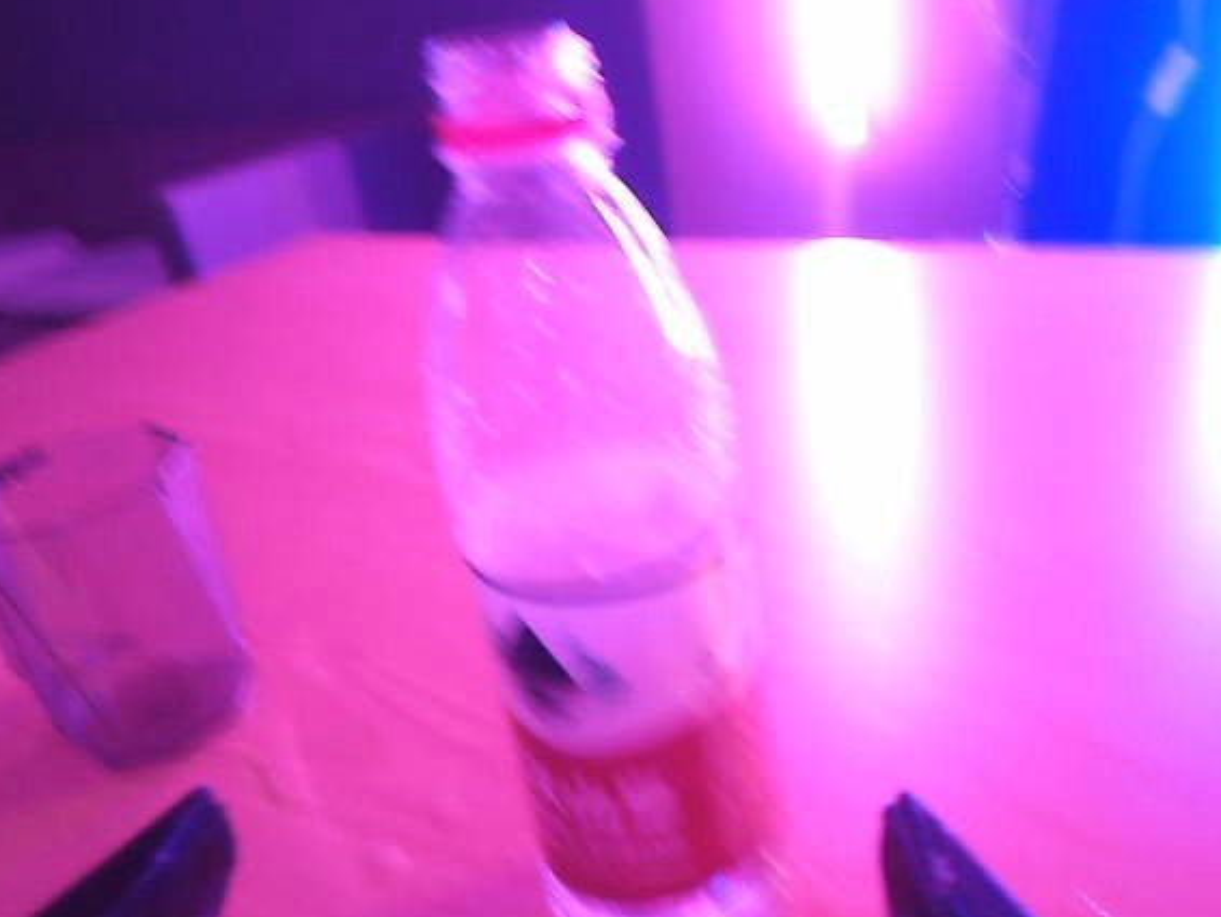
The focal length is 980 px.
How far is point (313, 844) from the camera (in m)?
0.321
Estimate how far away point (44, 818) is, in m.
0.346
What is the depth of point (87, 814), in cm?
34.5
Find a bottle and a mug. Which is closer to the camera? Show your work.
Bottle: at (598, 581), depth ≈ 20.0 cm
Mug: at (111, 622), depth ≈ 33.6 cm
Compare the depths: 20.0 < 33.6
Closer: bottle
